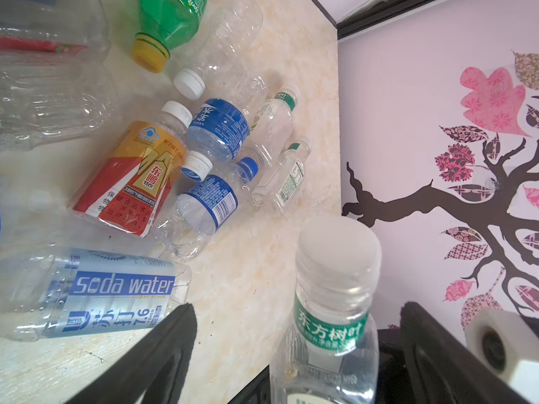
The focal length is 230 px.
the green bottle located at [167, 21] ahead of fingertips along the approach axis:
224 millimeters.
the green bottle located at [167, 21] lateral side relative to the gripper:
Left.
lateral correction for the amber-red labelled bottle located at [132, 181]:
Left.
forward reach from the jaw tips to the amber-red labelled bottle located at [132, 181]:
120 millimeters.
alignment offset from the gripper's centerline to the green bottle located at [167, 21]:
128 millimeters to the left and 120 millimeters up.
